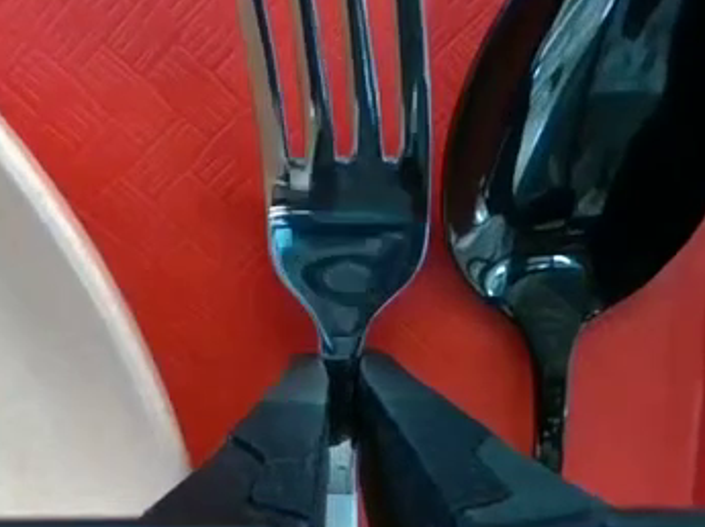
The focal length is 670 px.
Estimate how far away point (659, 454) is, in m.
0.125
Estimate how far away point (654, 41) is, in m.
0.091
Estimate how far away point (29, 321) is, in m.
0.113
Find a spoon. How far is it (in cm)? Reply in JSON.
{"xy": [595, 123], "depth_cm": 9.5}
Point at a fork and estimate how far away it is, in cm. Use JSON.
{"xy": [330, 164], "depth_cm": 9.9}
